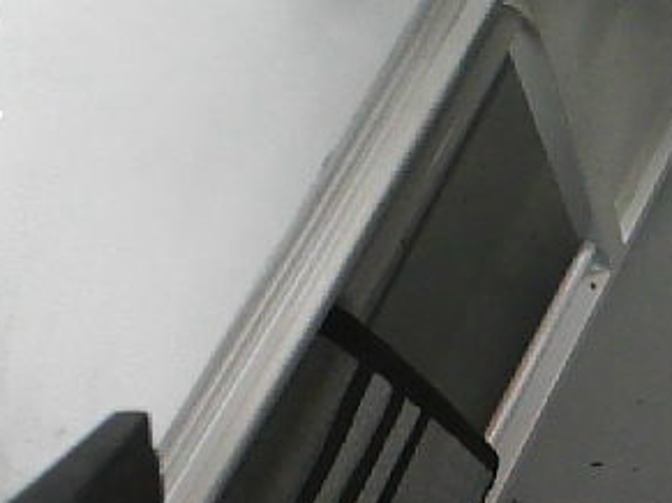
The distance from the camera to the point at 54,61 is 0.27 m.
Of the two, the point at 169,213 and the point at 513,65, the one nearest the camera is the point at 169,213.
The photo places the point at 185,478 at a depth of 0.28 m.
The point at 287,248 lies at roughly 0.29 m from the camera.
